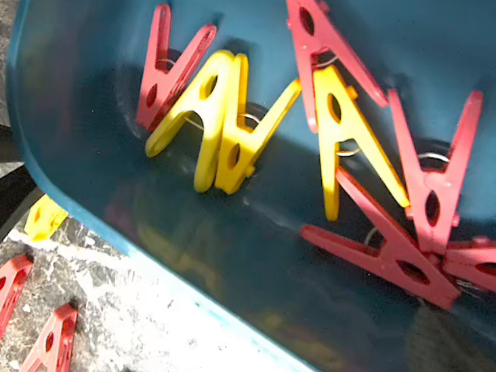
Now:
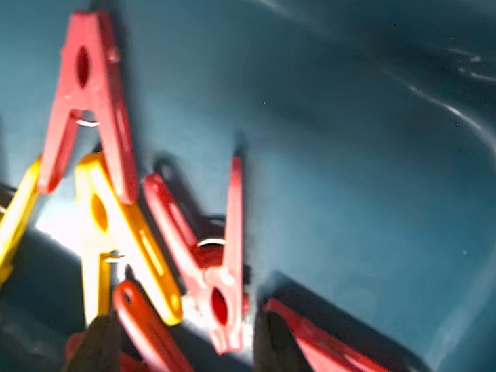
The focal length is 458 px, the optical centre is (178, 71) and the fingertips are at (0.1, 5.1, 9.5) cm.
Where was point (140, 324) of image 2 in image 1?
[374, 201]
